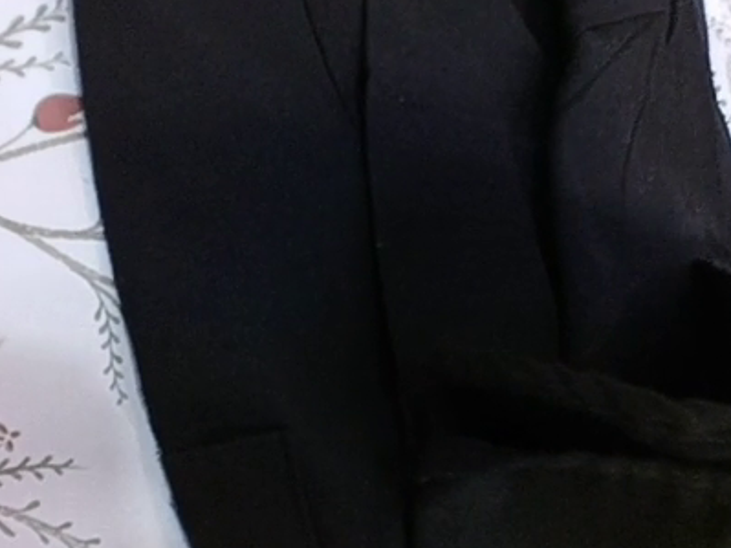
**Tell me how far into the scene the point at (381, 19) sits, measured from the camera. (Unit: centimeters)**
14.1 cm

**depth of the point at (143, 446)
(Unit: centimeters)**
10.5 cm

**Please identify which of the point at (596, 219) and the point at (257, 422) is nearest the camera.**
The point at (257, 422)

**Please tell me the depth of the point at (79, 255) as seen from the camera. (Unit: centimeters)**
10.7 cm

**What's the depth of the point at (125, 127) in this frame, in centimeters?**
11.2 cm

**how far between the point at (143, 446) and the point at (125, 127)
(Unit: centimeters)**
5.9 cm

